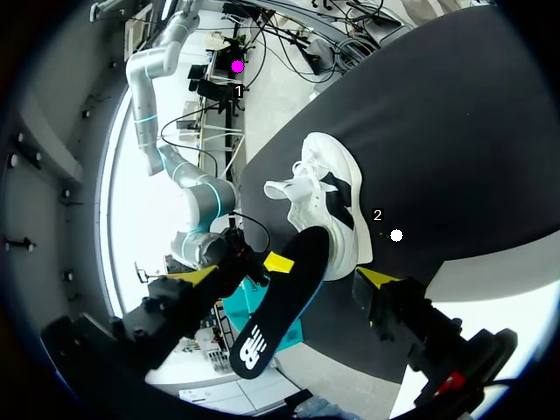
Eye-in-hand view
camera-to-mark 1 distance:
12 ft
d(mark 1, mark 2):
16 ft
